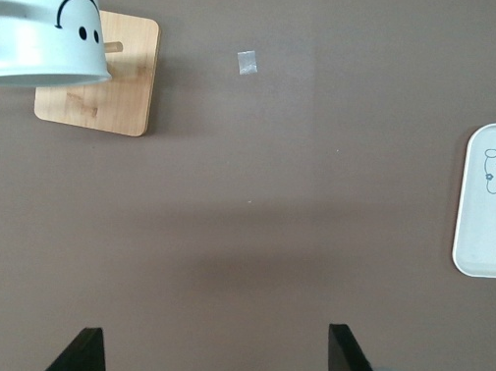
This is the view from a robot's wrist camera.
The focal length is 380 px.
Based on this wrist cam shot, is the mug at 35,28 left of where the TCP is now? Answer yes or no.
yes
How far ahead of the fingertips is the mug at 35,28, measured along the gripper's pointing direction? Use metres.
Roughly 0.100 metres.
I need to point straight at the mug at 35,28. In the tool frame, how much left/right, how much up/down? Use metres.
0.127 metres left / 0.161 metres up.
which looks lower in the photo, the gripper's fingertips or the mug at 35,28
The gripper's fingertips.
